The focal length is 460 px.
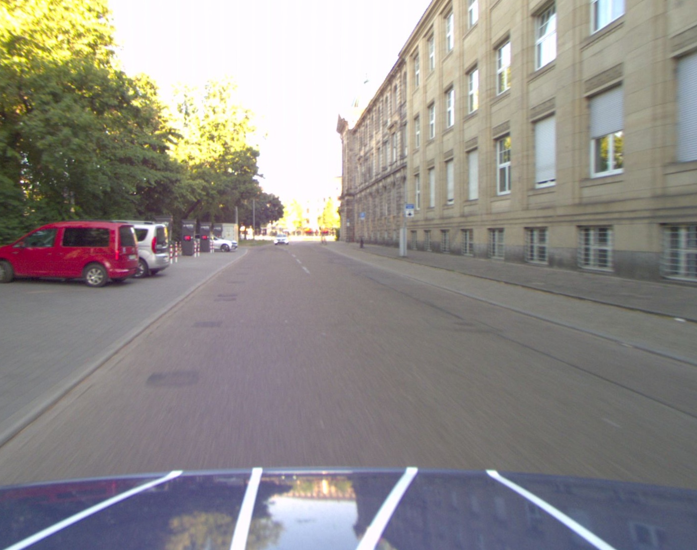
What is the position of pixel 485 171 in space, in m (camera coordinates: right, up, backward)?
(6.20, 5.08, -23.29)

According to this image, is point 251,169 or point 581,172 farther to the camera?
point 251,169

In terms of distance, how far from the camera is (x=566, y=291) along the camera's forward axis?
13.1 meters

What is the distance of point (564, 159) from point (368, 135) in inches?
1615

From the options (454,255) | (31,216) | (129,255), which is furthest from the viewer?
(454,255)

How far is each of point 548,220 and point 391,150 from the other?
2672cm

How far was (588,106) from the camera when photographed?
16247 millimetres

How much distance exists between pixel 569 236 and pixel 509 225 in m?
4.24

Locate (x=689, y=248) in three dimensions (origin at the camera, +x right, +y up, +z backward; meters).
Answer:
(8.10, 0.74, -13.21)

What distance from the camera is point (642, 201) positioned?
14.0 metres

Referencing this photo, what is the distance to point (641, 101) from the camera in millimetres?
13801

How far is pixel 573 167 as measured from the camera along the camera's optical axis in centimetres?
1680

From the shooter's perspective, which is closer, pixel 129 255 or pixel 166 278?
pixel 129 255

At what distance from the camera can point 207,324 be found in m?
8.19

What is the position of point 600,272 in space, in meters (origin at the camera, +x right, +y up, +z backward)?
(7.38, 0.17, -15.87)

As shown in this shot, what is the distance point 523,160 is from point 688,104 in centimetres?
715

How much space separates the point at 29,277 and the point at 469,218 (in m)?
20.8

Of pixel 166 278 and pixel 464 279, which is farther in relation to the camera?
pixel 464 279

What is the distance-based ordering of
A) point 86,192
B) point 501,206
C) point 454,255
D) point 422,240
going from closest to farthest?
point 86,192 → point 501,206 → point 454,255 → point 422,240

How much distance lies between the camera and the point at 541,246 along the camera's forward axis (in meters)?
19.1

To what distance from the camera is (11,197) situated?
43.2ft

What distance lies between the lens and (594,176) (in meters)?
16.5

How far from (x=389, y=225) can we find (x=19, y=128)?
35.0 m
